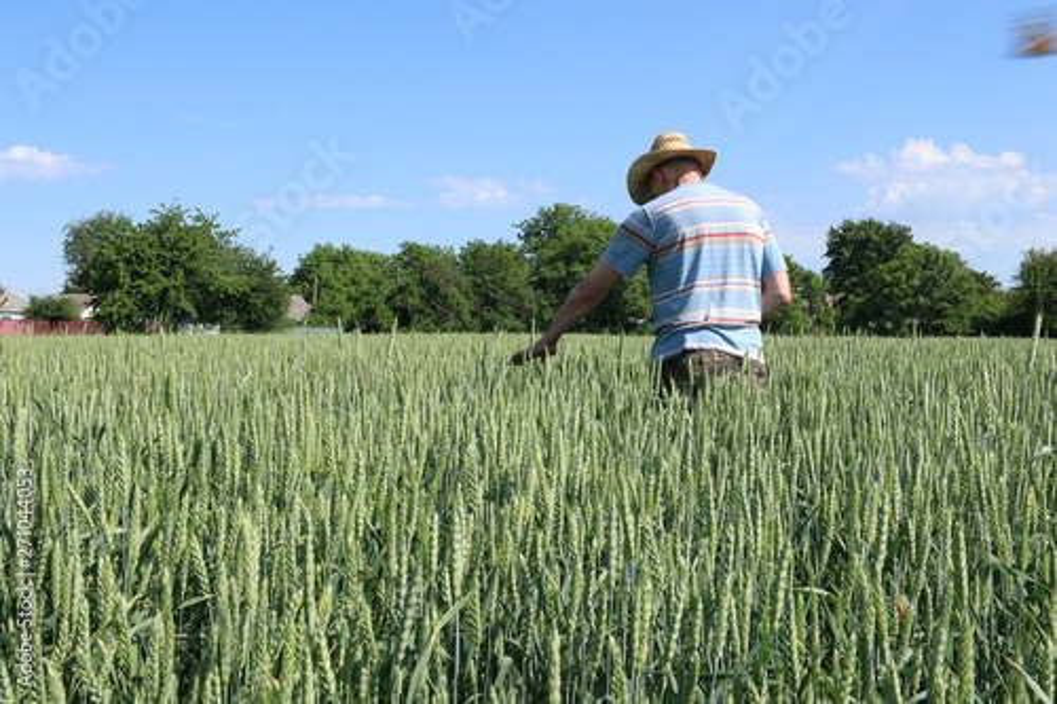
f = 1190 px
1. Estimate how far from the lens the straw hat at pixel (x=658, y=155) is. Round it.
Estimated at 4.2 m.
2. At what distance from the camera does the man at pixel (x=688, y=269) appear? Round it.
About 4.0 m from the camera.
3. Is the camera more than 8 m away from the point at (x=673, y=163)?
no
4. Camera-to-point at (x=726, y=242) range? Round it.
It's 4.0 m away.
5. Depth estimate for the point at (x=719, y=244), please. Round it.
Around 4.0 m.
